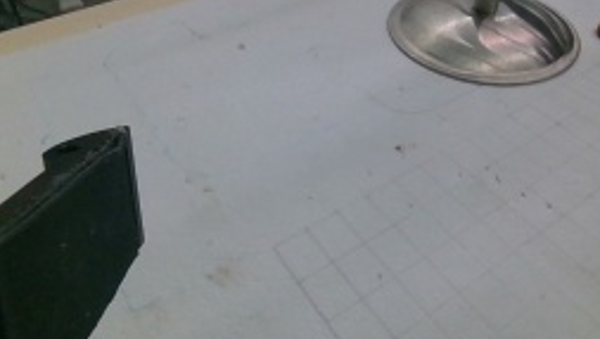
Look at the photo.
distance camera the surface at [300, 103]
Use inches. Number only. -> 13.6
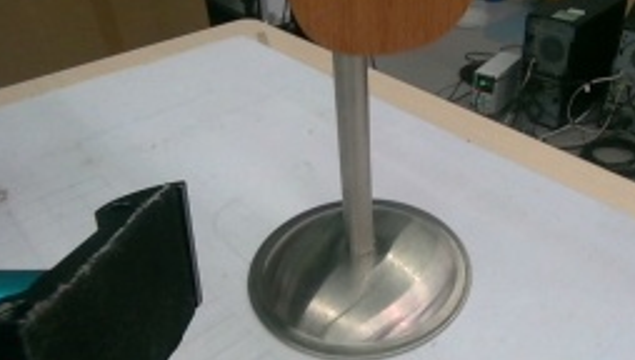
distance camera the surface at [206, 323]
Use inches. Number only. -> 13.5
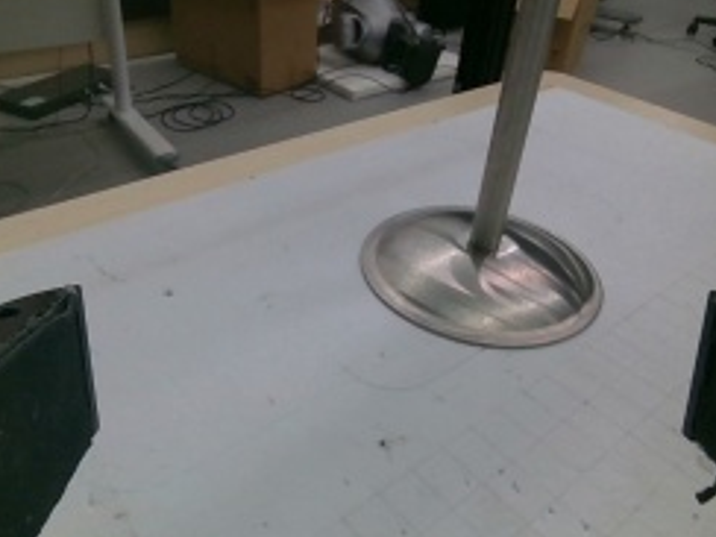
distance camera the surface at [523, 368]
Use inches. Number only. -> 13.3
